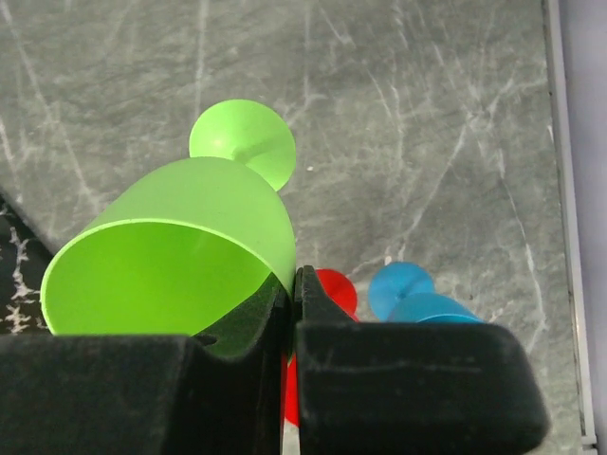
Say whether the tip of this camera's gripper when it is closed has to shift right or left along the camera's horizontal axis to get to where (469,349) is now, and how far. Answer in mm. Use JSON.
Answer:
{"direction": "right", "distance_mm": 17}

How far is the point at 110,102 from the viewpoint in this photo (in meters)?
0.41

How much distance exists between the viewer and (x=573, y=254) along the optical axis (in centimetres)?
41.4

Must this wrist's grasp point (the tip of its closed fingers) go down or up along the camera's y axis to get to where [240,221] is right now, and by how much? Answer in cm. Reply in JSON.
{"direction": "up", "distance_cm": 1.8}

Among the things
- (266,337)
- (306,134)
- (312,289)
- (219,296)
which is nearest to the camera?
(266,337)

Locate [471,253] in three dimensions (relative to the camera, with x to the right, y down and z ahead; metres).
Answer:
(0.180, 0.032, 0.415)

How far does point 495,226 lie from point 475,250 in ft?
0.11

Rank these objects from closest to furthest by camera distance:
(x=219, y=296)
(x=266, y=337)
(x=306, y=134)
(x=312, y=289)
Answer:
(x=266, y=337) → (x=312, y=289) → (x=219, y=296) → (x=306, y=134)

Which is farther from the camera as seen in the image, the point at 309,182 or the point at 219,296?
the point at 309,182

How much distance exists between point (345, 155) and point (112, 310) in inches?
12.17

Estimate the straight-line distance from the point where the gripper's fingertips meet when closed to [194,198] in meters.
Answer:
0.05

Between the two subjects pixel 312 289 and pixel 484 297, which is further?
pixel 484 297

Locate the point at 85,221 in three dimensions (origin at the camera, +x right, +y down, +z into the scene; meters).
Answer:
(-0.257, -0.004, 0.423)

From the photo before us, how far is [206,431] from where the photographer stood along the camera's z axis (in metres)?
0.04

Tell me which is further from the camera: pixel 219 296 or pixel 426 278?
pixel 426 278

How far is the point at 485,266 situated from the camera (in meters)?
0.42

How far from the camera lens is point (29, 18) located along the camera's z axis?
1.307 ft

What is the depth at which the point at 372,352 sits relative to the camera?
0.03 metres

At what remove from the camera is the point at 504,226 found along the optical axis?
41.1 centimetres

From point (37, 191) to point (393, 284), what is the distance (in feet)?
1.37

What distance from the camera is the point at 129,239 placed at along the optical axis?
15.1 cm

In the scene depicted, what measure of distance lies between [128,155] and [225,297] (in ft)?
1.02

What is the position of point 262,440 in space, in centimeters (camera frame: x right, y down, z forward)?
(-0.9, 4.1, 7.0)

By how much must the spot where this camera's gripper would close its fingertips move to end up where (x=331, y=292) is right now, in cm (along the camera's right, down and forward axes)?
(2.6, 5.9, 26.8)

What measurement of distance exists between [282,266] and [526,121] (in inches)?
15.32

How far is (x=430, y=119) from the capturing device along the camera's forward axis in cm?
40.0

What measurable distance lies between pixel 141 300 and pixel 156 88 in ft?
1.06
